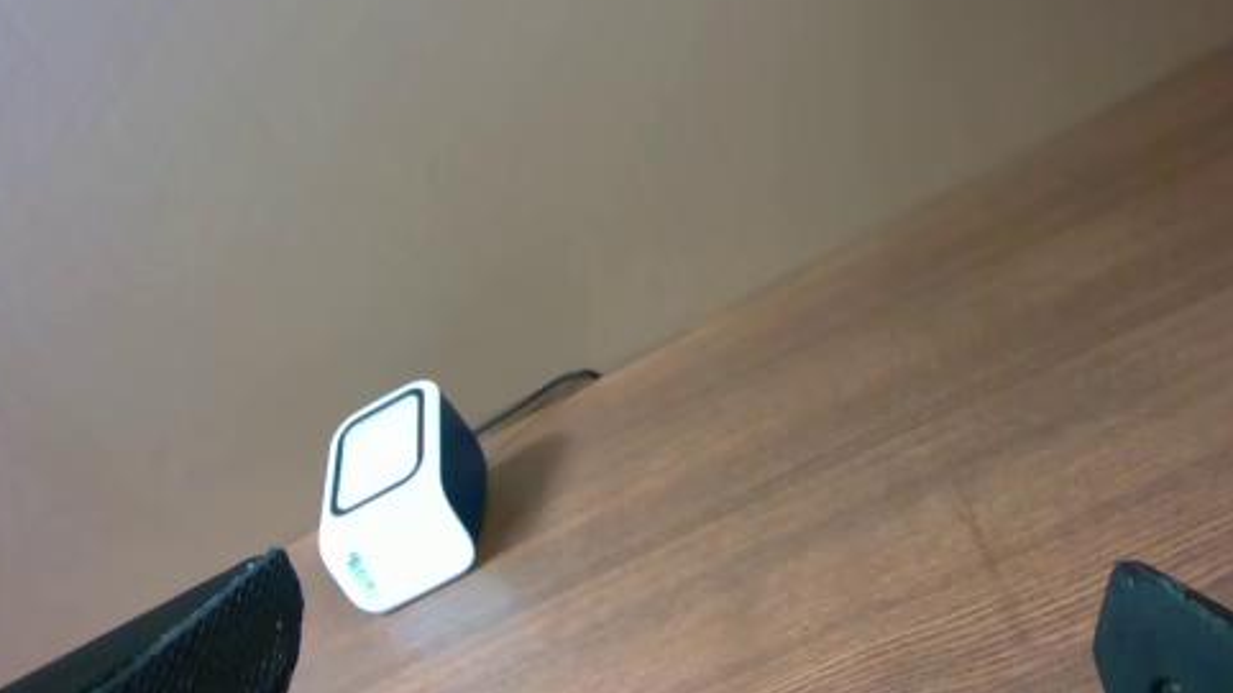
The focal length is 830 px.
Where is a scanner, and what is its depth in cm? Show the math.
Position in the image: (402, 499)
Endpoints: (317, 538), (484, 455)
Span in pixels = sqrt((484 - 317)^2 + (538 - 455)^2) = 186 px
Actual span ≈ 11.3 cm
Depth = focal length * actual span / span in pixels = 830 * 11.3 / 186 = 50.4 cm
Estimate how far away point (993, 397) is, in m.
0.395
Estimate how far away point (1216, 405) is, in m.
0.325
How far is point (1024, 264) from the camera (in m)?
0.480
